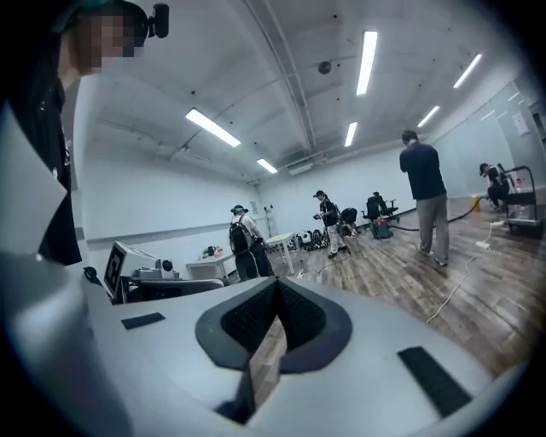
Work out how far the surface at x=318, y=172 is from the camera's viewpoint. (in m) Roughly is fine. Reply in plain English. From the viewpoint of this photo, the surface at x=318, y=172 is 4.97 metres away.
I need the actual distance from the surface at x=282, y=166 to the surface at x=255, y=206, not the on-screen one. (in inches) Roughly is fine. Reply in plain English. The surface at x=255, y=206 lies at a distance from the surface at x=282, y=166 of about 81 inches.
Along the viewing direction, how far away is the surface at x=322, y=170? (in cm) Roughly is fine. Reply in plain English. From the viewpoint of this photo, the surface at x=322, y=170 is 490 centimetres away.
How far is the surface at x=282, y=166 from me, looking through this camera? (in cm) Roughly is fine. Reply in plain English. Seen from the camera, the surface at x=282, y=166 lies at a depth of 490 centimetres.
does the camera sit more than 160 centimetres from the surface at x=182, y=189 Yes.
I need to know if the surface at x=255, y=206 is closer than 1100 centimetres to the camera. Yes.
